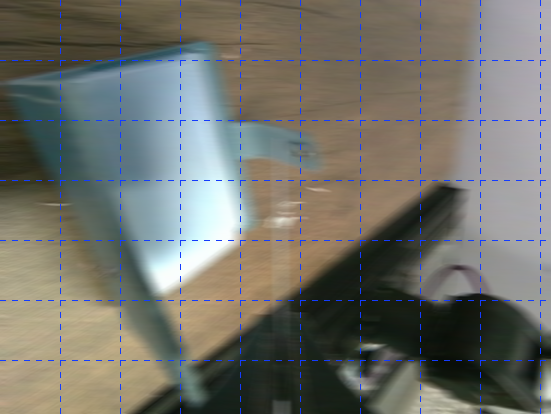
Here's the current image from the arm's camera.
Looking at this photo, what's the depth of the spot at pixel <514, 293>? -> 57.1 cm
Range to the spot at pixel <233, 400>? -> 5.3 cm
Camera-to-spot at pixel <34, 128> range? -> 11.6 cm
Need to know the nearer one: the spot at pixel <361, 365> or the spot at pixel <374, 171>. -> the spot at pixel <374, 171>
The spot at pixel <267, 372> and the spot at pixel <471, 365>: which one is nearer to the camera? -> the spot at pixel <267, 372>
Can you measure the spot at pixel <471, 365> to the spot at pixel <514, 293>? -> 39.6 cm
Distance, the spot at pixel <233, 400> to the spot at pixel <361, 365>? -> 38.8 cm
